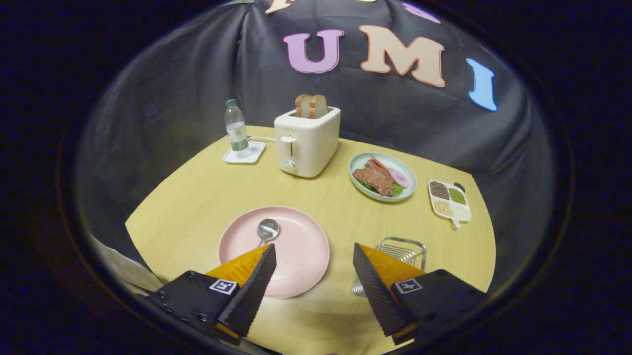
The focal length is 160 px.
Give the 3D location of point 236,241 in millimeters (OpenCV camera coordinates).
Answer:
(-165, 130, 271)

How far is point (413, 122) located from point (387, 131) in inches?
5.03

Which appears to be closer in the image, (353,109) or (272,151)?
(272,151)

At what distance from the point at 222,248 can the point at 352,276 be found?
0.806ft

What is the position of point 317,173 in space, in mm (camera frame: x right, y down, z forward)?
(-6, -32, 426)

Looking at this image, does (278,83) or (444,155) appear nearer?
(444,155)

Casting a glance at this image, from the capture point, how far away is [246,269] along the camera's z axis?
9.1 centimetres

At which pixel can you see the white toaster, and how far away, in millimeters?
[306, 143], 351 millimeters

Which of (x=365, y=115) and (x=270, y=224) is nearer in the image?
(x=270, y=224)

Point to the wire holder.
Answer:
(402, 249)

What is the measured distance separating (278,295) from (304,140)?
0.35 metres

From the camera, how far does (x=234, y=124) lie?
0.41 m

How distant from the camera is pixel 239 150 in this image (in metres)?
0.48

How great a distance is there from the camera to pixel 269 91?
667 millimetres

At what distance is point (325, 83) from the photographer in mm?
564

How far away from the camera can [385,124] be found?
602mm

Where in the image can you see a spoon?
(267, 230)

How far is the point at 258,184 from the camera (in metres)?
0.42

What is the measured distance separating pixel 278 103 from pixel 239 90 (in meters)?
0.29

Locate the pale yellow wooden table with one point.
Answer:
(197, 207)

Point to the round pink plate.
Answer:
(301, 246)

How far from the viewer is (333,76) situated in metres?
0.53
